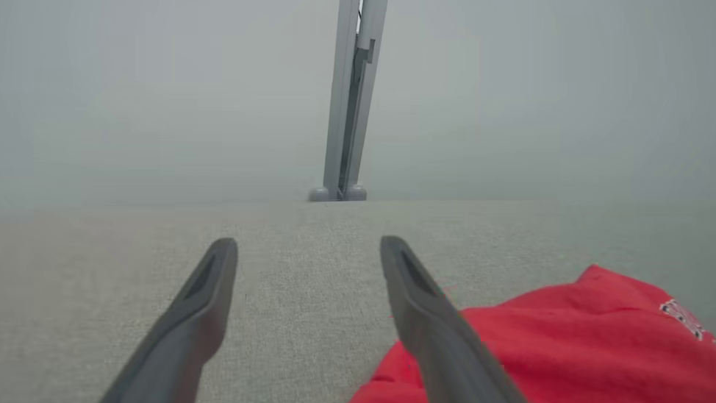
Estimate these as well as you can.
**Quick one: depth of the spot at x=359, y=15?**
57.9 centimetres

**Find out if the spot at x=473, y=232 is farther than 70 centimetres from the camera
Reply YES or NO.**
NO

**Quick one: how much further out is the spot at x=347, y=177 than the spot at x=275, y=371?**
52.1 centimetres

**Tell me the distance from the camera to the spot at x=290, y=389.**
19.5 centimetres

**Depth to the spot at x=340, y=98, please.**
63.1 centimetres

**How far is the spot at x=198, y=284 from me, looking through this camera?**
8.0 centimetres

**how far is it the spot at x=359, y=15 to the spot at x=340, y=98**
12.9 centimetres

